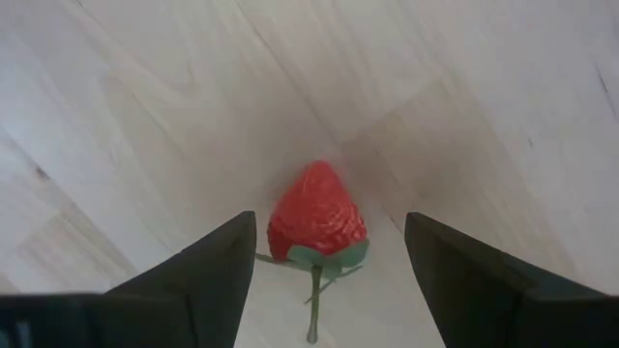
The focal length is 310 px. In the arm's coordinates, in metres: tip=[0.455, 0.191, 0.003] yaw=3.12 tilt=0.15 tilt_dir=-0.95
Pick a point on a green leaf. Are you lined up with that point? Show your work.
Green leaf: pixel (349, 256)
Going straight down, the gripper lands at: (339, 226)
Gap right in the image: about 0.004 m
Gap up in the image: about -0.004 m
Image right, in the arm's axes = (cos(yaw), sin(yaw)) = (cos(3.12), sin(3.12)) = (-1.000, 0.022)
Image up, in the arm's axes = (-sin(yaw), cos(yaw)) = (-0.022, -1.000)
Move = gap right * image right + gap up * image up = 0.004 * (-1.000, 0.022) + (-0.004) * (-0.022, -1.000) = (-0.004, 0.004) m
Goal = tip + move = (0.455, 0.191) + (-0.004, 0.004) = (0.451, 0.195) m
Length of the move = sqrt((-0.004)^2 + 0.004^2) = 0.006 m
Lined up (within 0.02 m)? 0.006 < 0.02, so yes
